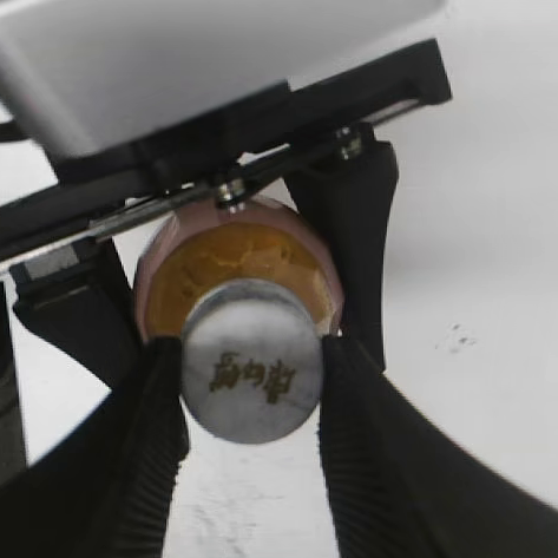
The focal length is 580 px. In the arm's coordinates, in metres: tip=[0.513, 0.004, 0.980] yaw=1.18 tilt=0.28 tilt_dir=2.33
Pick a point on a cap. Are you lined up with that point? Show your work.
Cap: at (253, 375)
Spot straight below the gripper: (253, 382)
Offset right in the picture ≈ -0.001 m
Offset up in the picture ≈ 0.006 m
Picture right, in the arm's axes = (cos(yaw), sin(yaw)) = (cos(1.18), sin(1.18)) = (0.381, 0.925)
Picture up, in the arm's axes = (-sin(yaw), cos(yaw)) = (-0.925, 0.381)
Move = offset right × picture right + offset up × picture up = -0.001 × (0.381, 0.925) + 0.006 × (-0.925, 0.381) = (-0.006, 0.001) m
Goal = tip + move = (0.513, 0.004) + (-0.006, 0.001) = (0.507, 0.005) m
Length of the move = √((-0.006)² + 0.001²) = 0.006 m
Lined up (within 0.02 m)? 0.006 < 0.02, so yes
